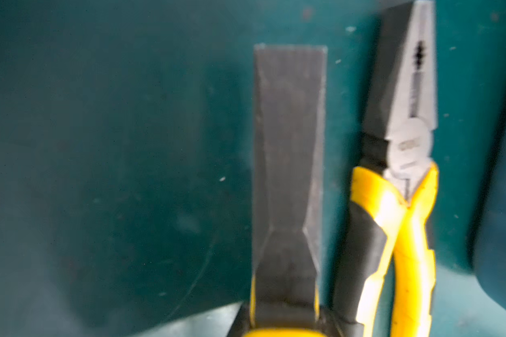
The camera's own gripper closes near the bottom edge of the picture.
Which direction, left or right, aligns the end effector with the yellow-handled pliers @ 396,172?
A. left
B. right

B. right

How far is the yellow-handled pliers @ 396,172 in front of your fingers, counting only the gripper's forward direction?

2.3 centimeters

